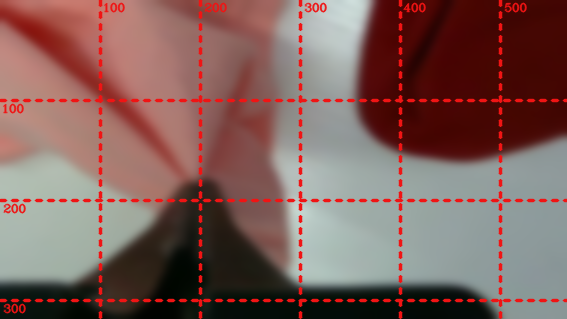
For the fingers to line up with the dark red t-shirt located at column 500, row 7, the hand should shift 12.6 cm right.
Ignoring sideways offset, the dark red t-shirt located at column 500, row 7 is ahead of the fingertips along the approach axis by 9.6 cm.
